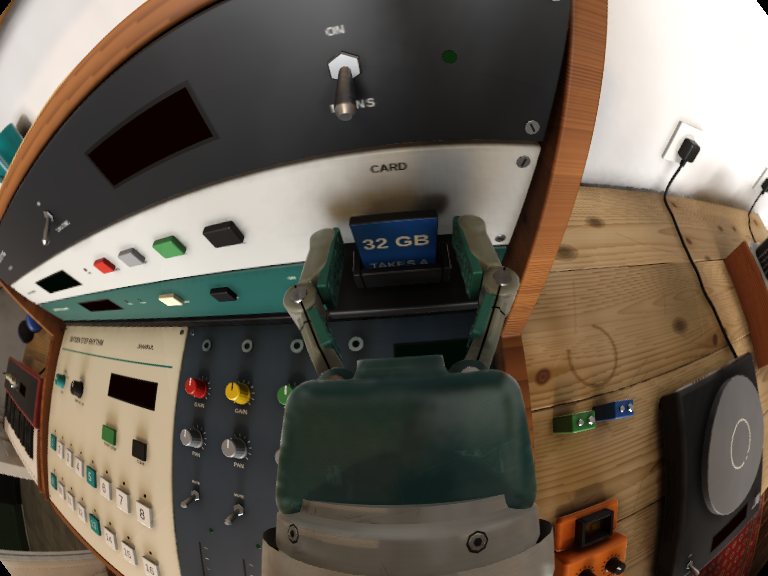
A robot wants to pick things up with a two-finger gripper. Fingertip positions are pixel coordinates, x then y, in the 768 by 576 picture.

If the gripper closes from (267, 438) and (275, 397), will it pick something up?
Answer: No

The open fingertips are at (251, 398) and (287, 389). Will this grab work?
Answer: No

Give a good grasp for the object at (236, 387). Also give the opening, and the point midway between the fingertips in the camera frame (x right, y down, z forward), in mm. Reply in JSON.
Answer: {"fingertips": [[237, 412], [246, 373]], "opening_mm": 38, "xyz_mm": [-131, 96, 226]}

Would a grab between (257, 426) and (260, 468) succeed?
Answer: No

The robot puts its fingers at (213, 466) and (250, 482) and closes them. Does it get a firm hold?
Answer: No

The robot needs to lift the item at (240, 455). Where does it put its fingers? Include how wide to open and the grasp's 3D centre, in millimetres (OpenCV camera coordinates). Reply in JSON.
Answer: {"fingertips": [[236, 427], [240, 468]], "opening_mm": 38, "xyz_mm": [-130, 142, 201]}

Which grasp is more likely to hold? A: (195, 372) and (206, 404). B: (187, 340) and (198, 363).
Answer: A

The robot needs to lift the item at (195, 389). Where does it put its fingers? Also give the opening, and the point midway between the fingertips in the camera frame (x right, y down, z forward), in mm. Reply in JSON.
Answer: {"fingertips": [[196, 406], [203, 369]], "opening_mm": 40, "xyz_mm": [-185, 101, 231]}

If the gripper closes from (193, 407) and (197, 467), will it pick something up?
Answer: Yes

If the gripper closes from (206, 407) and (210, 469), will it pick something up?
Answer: No

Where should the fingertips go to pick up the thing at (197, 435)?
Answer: [[195, 417], [196, 457]]

